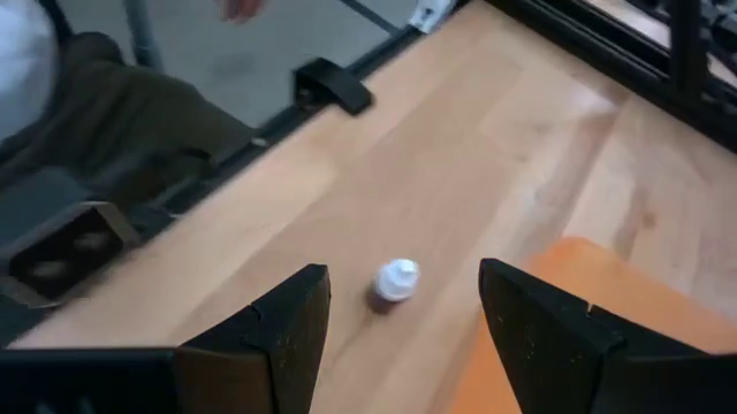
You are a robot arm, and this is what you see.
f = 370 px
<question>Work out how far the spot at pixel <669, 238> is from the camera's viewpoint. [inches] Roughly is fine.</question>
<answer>10 inches</answer>
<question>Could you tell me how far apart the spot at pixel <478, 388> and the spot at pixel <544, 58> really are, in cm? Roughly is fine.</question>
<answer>31 centimeters</answer>
